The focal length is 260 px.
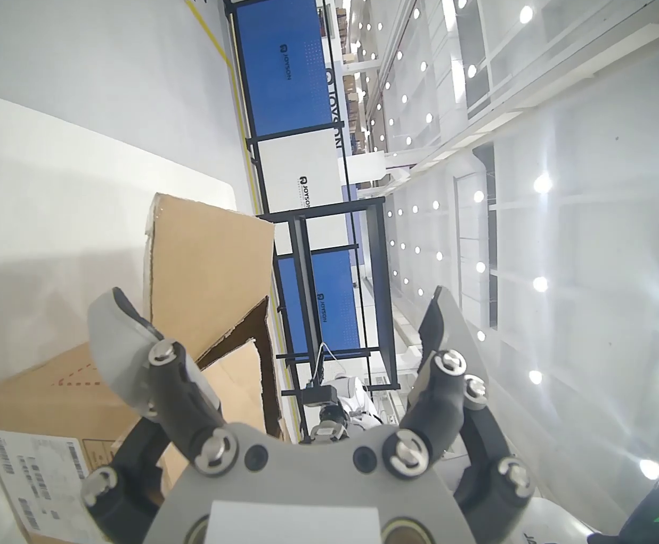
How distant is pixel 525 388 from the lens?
457.0 centimetres

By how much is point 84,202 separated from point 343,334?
10.855 feet

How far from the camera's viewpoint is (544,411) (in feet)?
14.01

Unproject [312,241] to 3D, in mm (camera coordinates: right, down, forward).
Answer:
(-208, -385, 3207)

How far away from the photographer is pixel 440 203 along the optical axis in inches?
231.81

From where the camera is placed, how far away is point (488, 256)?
16.628 feet

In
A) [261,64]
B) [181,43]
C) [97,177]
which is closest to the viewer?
[97,177]

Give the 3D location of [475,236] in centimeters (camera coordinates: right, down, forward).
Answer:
(290.9, -70.1, 523.0)

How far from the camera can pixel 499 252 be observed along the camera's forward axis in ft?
15.99

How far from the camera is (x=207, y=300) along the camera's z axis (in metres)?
0.19

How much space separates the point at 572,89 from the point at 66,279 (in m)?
5.76

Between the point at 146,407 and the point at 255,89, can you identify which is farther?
the point at 255,89

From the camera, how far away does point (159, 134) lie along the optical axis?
55.28 inches

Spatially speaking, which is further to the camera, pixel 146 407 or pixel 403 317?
pixel 403 317

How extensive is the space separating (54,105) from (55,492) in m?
1.26

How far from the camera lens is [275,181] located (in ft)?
9.96

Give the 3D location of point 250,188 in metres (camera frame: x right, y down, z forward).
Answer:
(-0.921, -0.966, 2.923)

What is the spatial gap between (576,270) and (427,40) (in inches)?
192.12

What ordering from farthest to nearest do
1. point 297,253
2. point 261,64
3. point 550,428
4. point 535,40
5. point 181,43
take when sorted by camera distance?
point 550,428 > point 535,40 > point 261,64 > point 181,43 > point 297,253

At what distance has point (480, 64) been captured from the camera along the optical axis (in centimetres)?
435.2

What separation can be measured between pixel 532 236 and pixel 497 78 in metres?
2.62

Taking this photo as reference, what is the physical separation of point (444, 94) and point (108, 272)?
6.22 metres

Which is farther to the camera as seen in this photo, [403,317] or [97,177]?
[403,317]
